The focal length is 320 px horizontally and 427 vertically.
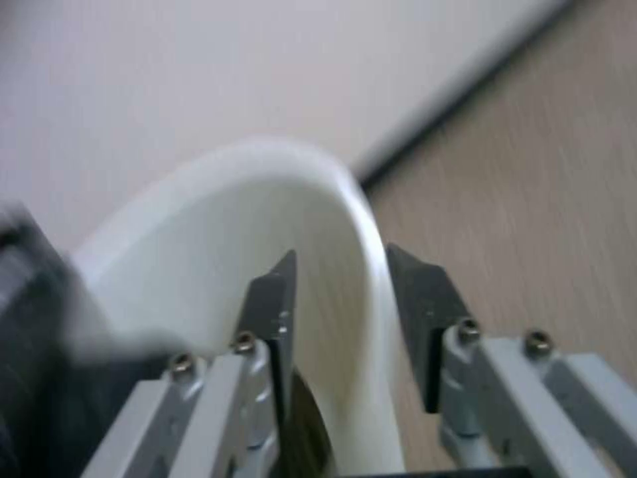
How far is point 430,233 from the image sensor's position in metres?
0.464

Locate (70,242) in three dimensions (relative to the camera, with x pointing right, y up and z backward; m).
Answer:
(-0.282, -0.002, -0.363)

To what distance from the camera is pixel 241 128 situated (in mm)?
407

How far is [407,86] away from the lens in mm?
508

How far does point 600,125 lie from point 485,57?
19.2 cm

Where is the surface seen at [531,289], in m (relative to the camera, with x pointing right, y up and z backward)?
(0.254, -0.043, -0.378)

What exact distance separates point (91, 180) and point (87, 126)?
46 mm

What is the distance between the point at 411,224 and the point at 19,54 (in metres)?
0.464

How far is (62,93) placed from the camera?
0.307 metres

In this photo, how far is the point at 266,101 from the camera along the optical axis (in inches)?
16.11

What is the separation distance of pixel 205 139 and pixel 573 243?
46.0 centimetres

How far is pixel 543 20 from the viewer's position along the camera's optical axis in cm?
57.9

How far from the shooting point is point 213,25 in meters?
0.345

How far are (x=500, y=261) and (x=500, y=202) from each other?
3.03 inches

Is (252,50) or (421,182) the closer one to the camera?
(252,50)

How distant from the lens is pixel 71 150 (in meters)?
0.329

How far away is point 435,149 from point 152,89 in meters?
0.429

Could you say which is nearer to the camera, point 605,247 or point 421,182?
point 605,247

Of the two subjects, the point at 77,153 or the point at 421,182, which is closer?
the point at 77,153

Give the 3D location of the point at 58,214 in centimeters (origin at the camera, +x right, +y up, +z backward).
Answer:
(-28.2, 2.1, -34.6)

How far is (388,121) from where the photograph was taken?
0.518m
